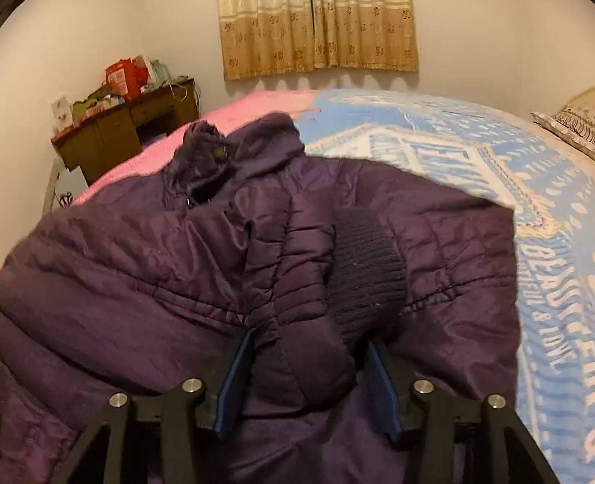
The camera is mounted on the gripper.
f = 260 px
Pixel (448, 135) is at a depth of 16in.
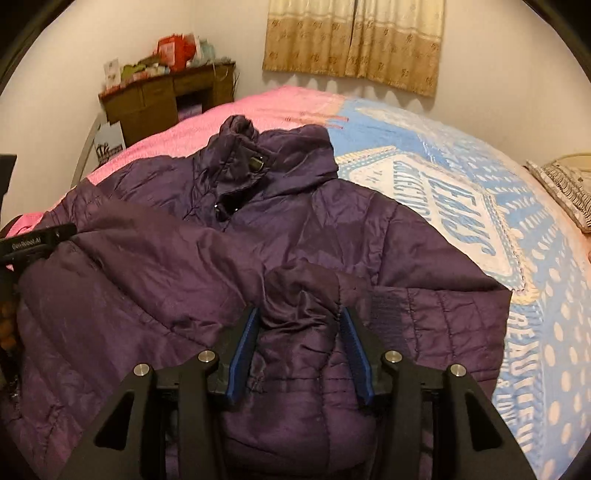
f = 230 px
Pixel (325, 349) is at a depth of 4in.
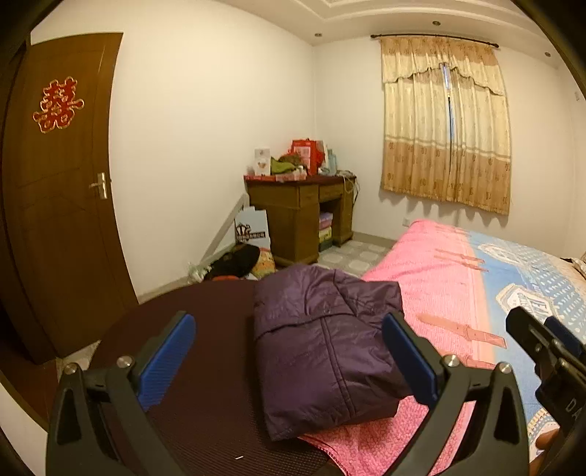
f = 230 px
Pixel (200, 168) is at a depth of 57in.
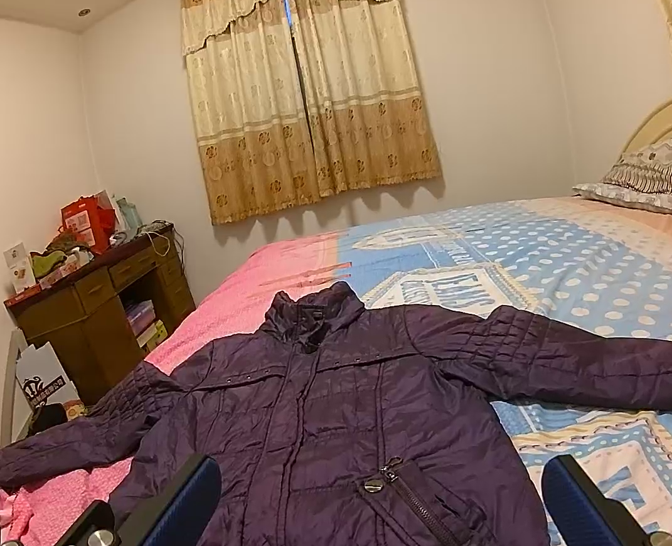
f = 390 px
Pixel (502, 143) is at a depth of 83in.
